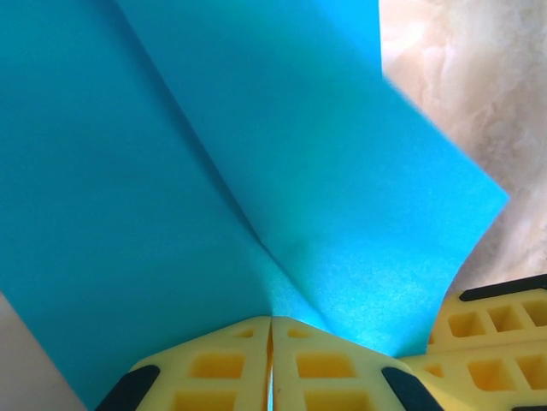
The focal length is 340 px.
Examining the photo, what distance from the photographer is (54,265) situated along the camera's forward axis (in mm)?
61

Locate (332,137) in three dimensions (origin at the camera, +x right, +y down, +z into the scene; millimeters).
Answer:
(16, -18, 85)

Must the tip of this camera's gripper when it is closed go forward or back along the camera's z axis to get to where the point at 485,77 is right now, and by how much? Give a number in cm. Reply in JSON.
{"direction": "forward", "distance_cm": 2.8}

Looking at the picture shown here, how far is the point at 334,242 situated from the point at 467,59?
0.259 feet

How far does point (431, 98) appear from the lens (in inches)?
4.20

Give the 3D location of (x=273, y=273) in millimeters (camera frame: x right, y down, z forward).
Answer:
(1, 17, 88)

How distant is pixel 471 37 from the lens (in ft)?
0.361

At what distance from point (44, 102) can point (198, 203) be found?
33mm

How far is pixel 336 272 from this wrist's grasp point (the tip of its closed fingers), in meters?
0.025

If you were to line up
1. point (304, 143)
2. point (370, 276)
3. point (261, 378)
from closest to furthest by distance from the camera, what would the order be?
point (261, 378) < point (304, 143) < point (370, 276)

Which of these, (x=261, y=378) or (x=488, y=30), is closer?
(x=261, y=378)

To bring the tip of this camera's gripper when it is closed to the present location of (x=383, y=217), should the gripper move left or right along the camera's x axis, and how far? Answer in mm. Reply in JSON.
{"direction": "right", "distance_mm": 34}

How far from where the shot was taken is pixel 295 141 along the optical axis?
0.080 m

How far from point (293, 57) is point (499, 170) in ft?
0.416

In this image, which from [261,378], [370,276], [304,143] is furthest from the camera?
[370,276]

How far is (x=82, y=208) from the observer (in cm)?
6.2

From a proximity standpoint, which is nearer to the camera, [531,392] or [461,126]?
[531,392]

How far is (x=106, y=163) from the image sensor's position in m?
0.062

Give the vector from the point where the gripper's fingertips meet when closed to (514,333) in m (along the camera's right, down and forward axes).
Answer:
(0.071, 0.002, 0.003)

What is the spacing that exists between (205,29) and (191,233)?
0.134ft

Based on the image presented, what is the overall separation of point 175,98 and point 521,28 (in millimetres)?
138

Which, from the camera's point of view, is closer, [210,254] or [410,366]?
[210,254]

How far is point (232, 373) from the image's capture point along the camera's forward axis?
0.237ft

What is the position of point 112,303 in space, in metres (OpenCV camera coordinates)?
(-0.032, 0.019, 0.068)

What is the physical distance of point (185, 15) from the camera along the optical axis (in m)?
0.060

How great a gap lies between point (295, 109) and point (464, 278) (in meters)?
0.135

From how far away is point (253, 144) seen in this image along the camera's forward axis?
0.075 m
